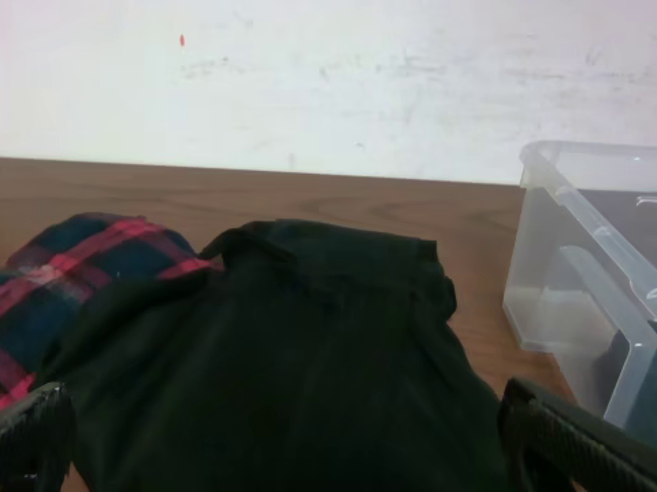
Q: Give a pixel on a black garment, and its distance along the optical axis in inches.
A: 289,357, 10.7 inches
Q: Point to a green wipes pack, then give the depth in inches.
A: I can't answer that: there isn't a green wipes pack in the photo.
